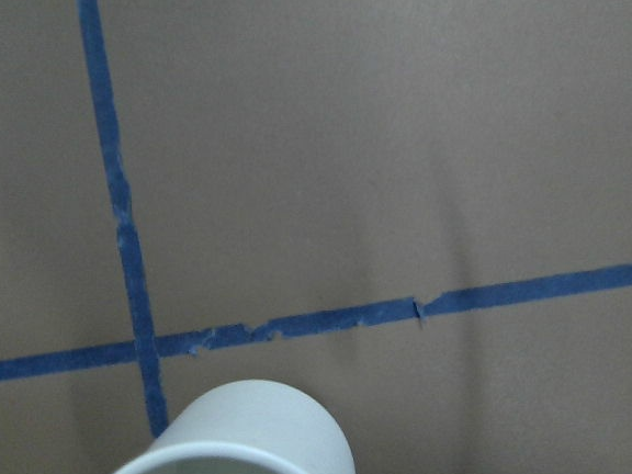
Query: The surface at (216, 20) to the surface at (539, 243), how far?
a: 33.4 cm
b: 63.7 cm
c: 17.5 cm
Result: c
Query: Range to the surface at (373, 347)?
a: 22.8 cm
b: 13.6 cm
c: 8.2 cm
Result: a
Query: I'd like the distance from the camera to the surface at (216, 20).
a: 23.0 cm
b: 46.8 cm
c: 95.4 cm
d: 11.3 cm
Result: a
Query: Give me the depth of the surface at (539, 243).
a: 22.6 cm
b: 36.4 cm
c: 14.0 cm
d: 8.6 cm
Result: a
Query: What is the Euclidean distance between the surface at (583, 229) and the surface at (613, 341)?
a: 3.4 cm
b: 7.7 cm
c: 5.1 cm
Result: c
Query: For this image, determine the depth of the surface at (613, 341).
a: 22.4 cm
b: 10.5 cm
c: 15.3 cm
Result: a
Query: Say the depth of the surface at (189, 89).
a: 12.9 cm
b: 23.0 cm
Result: b
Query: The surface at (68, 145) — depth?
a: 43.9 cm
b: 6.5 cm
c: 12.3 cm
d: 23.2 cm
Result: d
